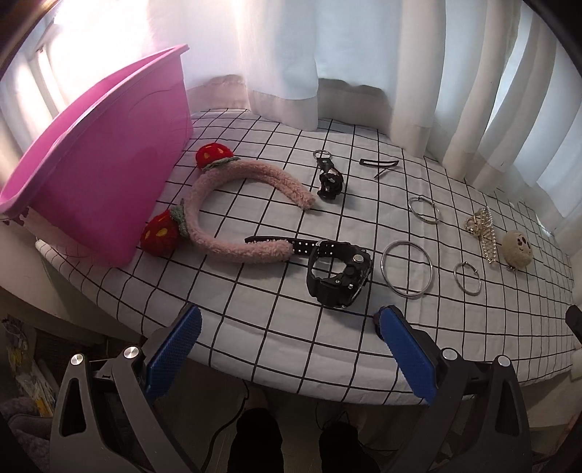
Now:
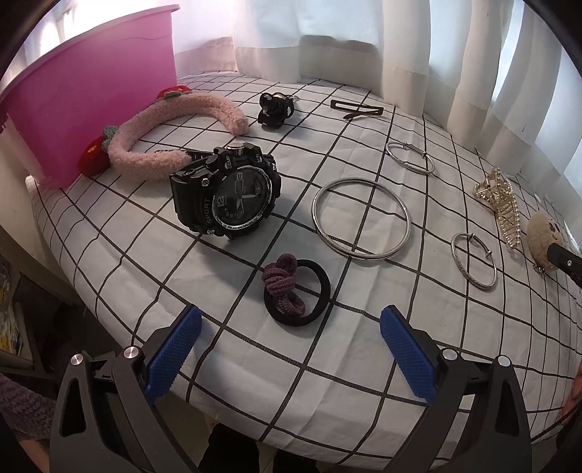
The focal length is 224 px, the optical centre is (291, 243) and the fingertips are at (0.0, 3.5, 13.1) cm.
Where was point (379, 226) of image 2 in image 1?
[417, 273]
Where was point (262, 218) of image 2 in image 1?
[362, 287]
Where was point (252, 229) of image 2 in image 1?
[357, 294]
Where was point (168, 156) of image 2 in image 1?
[276, 248]
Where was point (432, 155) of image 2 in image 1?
[436, 200]
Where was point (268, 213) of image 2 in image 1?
[365, 283]
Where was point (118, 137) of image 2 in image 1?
[192, 219]
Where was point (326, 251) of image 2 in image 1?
[395, 296]
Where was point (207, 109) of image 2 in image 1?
[261, 176]
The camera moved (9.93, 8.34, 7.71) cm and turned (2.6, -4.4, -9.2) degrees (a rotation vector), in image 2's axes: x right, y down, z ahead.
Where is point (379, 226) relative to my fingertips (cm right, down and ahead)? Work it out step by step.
Same point in image 1: (417, 273)
Lens distortion: too large to triangulate
Depth by eye ≈ 14.6 cm
Right of the camera ≈ 6.0 cm
Down from the camera ≈ -1.2 cm
From the fingertips = (right, down, depth) - fingertips = (6.0, -1.2, 14.6) - (0.0, 3.5, 13.1) = (6.0, -4.7, 1.5) cm
If I closed now, would that point be between the fingertips? no
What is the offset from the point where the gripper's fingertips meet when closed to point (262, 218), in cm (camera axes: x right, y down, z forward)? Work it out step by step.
Same point in image 1: (362, 287)
Lens distortion: small
Corrected for the turn = (362, 287) rotated by (-2.6, 4.4, 9.2) degrees = (373, 312)
Parallax in x = 373 - 262 = 111 px
Pixels from centre = 373 - 291 = 82 px
Depth = (focal length × move right - pixels from centre × move ahead) / parallax = (224 × 9.93 - 82 × 7.71) / 111 = (2224.32 - 632.22) / 111 = 1592.1 / 111 = 14.3 cm
Right of the camera = (x - centre x) × depth / focal length = (262 - 291) × 14.3 / 224 = -1.9 cm
Down from the camera = (y - centre y) × depth / focal length = (218 - 243) × 14.3 / 224 = -1.6 cm
From the fingertips = (right, down, depth) - fingertips = (-1.9, -1.6, 14.3) - (0.0, 3.5, 13.1) = (-1.9, -5.1, 1.2) cm
If I closed now, would that point be between the fingertips? no
